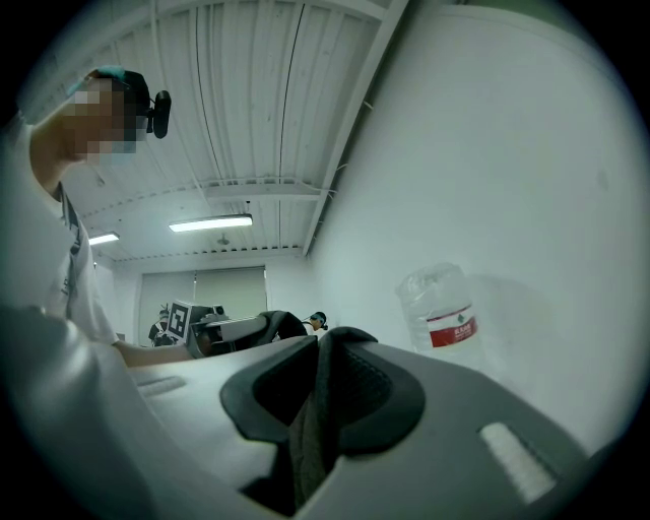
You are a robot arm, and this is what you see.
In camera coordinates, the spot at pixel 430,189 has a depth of 0.7 m.
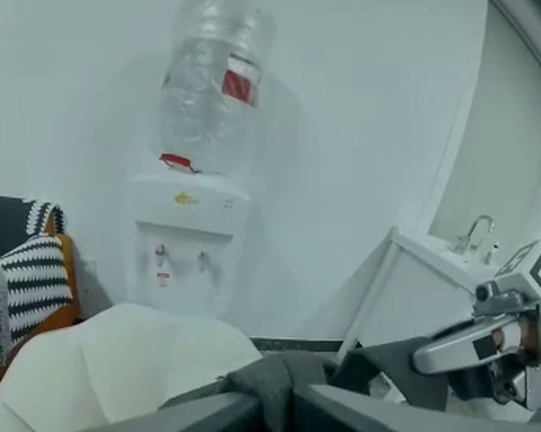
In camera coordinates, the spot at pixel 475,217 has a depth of 1.3 m.
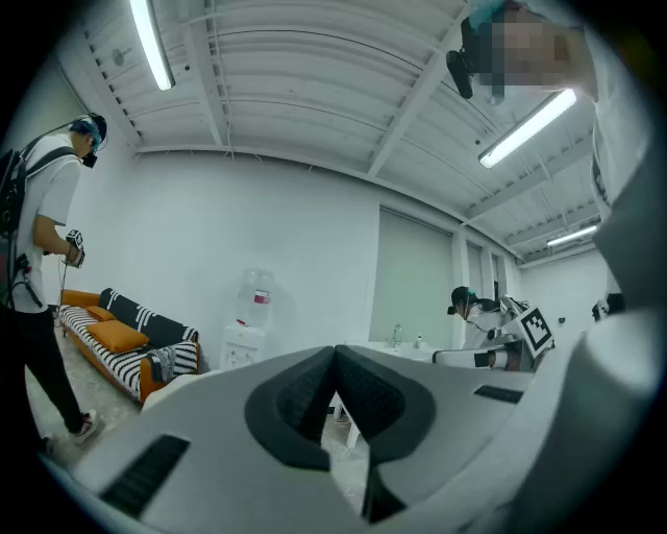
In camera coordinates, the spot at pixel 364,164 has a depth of 1.8 m.
